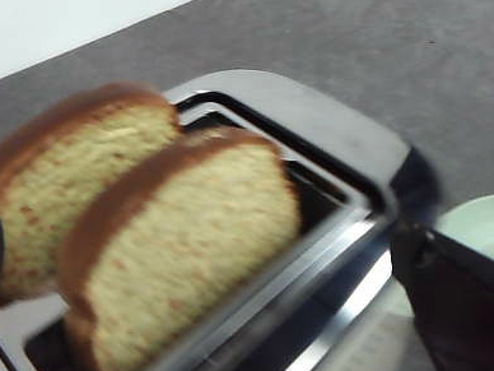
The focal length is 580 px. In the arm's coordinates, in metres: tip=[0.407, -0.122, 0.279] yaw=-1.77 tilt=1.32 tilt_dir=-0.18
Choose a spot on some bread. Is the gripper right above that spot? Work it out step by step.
Bread: pixel (177, 253)
Where the gripper would land: below the picture
Offset right in the picture ≈ -0.012 m
Offset up in the picture ≈ 0.050 m
Picture right, in the arm's axes = (cos(yaw), sin(yaw)) = (cos(-1.77), sin(-1.77)) = (-0.198, -0.980)
Picture up, in the arm's axes = (-sin(yaw), cos(yaw)) = (0.980, -0.198)
Move = offset right · picture right + offset up · picture up = -0.012 · (-0.198, -0.980) + 0.050 · (0.980, -0.198) = (0.051, 0.002) m
New position = tip + move = (0.407, -0.122) + (0.051, 0.002) = (0.458, -0.120) m
Distance to move = √(0.051² + 0.002²) = 0.051 m
Lined up (within 0.02 m)? 0.051 ≥ 0.02, so no
